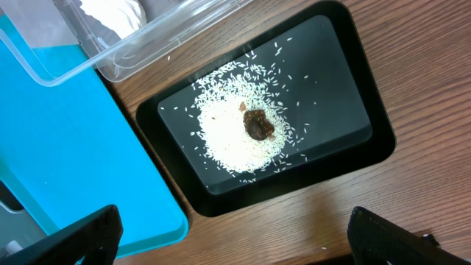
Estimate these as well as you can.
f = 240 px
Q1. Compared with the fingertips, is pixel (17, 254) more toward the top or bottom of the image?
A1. bottom

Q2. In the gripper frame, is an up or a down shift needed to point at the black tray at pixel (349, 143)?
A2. down

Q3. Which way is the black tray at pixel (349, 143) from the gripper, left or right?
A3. right

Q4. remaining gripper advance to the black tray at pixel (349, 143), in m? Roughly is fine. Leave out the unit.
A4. 0.20

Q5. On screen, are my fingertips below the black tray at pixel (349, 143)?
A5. yes

